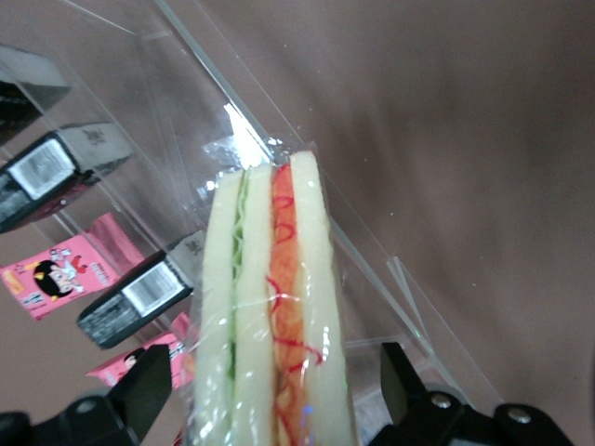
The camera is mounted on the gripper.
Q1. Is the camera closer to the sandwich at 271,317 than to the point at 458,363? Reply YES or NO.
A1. YES

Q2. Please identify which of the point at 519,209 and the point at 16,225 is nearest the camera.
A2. The point at 16,225

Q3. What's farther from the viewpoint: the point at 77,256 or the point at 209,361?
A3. The point at 77,256

